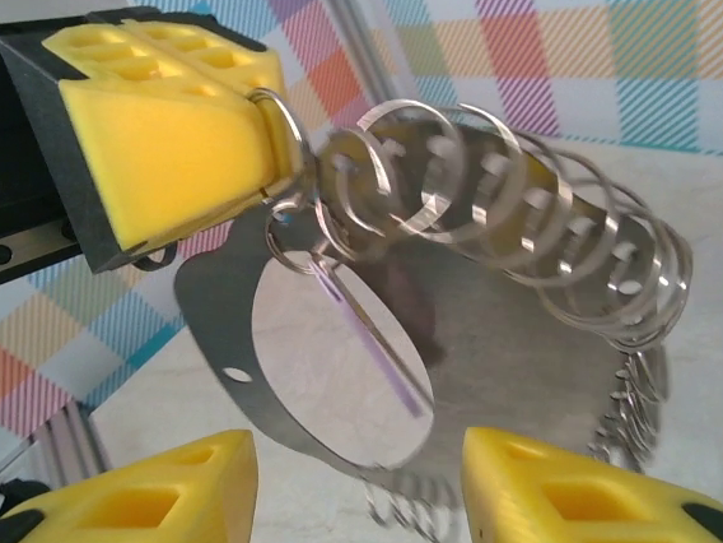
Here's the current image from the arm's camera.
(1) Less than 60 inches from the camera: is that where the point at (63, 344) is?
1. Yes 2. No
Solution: 1. Yes
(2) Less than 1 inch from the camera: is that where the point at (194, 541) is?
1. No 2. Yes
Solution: 1. No
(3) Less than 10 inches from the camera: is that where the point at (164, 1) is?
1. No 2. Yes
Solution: 1. No
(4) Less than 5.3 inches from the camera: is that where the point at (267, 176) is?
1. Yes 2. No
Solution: 1. Yes
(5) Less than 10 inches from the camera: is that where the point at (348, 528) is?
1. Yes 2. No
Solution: 2. No
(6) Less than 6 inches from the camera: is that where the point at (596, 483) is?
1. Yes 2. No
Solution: 1. Yes
